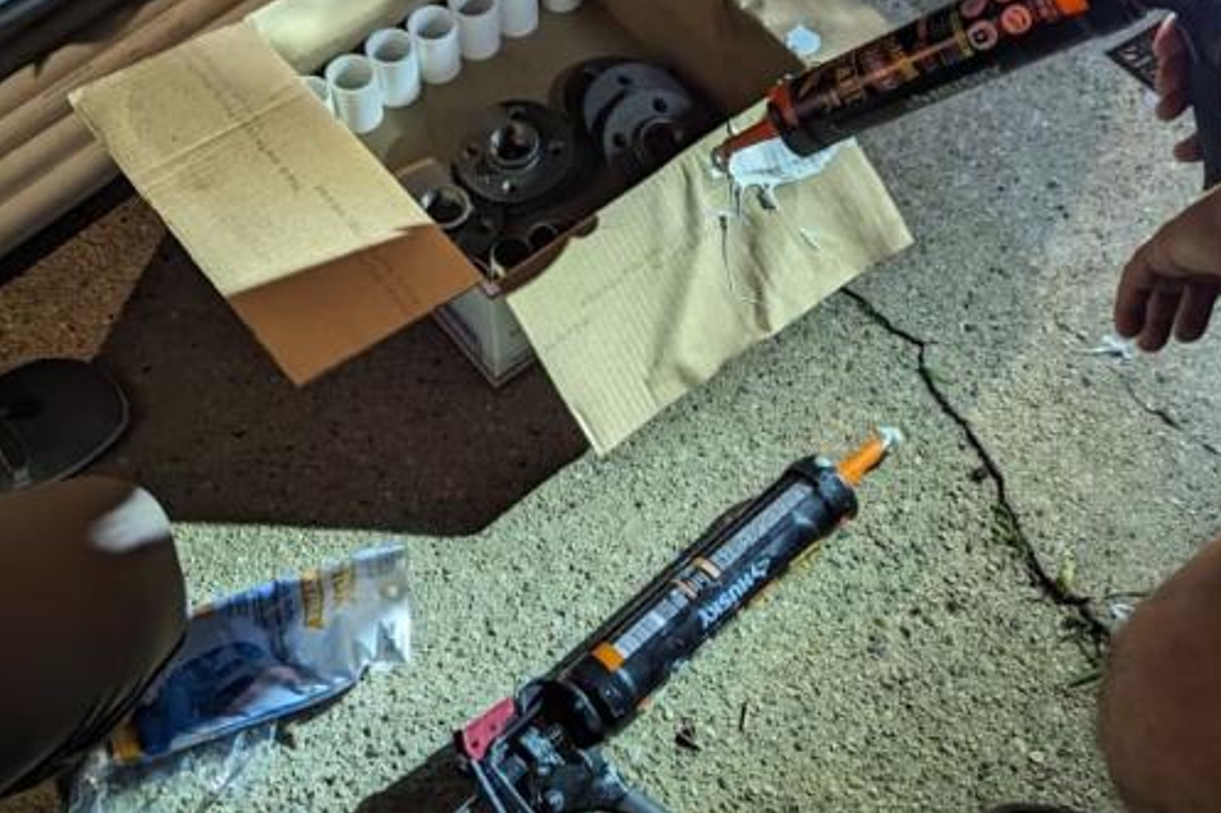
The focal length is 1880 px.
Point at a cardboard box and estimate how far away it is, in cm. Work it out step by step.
Pixel: (627, 256)
Edge pixels: (133, 182), (878, 28)
Size in pixels = √((878 − 133)² + (182 − 28)²) = 761 px
Actual size ≈ 47.6 cm
Depth = focal length × actual size / size in pixels = 1880 × 47.6 / 761 = 117.6 cm
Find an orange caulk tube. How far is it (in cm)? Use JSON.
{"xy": [947, 52], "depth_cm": 107.1}
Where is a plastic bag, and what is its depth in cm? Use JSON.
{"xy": [237, 696], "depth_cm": 106.4}
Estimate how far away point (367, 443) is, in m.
1.226
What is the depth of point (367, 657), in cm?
111.4
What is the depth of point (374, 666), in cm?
112.0
